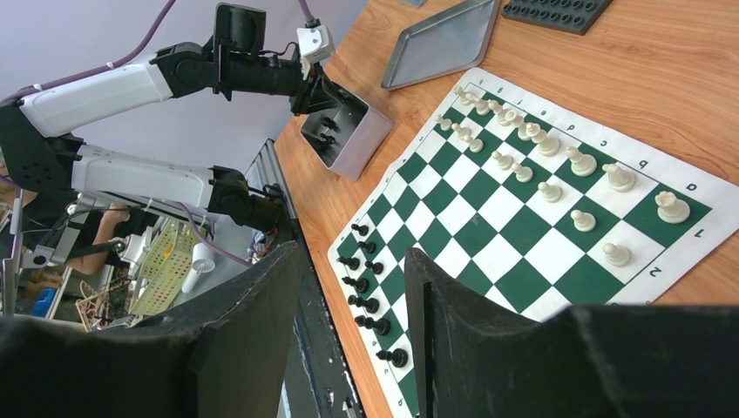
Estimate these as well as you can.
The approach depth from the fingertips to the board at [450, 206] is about 191 mm.
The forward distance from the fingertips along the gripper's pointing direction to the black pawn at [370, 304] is 116 mm.
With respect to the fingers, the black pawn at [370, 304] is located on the right.
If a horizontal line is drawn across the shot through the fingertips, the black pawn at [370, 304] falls below it.
